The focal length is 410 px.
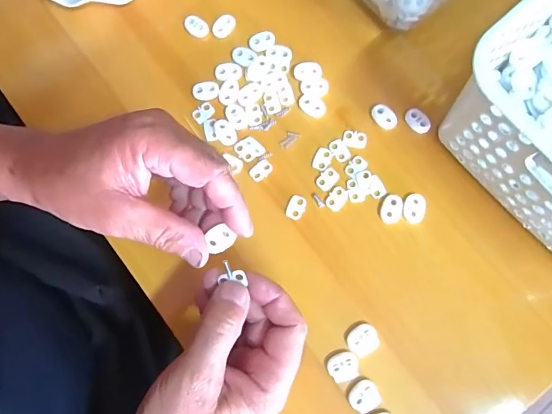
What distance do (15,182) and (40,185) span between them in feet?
0.058

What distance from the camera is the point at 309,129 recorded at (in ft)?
1.125

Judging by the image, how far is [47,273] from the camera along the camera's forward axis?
0.371 metres

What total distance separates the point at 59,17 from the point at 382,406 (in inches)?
16.73

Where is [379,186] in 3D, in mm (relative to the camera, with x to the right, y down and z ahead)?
(83, -17, 332)

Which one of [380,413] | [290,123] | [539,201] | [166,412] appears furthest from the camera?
[290,123]

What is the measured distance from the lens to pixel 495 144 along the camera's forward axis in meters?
0.267

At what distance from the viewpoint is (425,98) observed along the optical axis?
347mm

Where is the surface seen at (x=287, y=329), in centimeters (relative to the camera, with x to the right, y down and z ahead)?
(0.7, 7.4, 25.0)

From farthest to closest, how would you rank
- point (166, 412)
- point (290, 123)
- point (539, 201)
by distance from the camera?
1. point (290, 123)
2. point (539, 201)
3. point (166, 412)

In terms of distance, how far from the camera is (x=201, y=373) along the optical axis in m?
0.224

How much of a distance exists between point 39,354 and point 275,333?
0.213m

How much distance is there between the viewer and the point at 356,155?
0.337 metres

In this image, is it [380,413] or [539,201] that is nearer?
[539,201]

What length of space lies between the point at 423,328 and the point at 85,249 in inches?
11.95

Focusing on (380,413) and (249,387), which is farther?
(380,413)

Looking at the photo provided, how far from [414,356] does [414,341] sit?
0.011 m

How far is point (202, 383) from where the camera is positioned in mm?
223

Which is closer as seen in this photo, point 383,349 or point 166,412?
point 166,412

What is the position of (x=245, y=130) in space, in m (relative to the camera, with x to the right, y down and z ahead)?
(-0.025, -0.063, 0.343)

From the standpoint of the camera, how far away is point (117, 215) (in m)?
0.233

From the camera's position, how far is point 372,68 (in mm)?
354

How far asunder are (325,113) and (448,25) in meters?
0.133
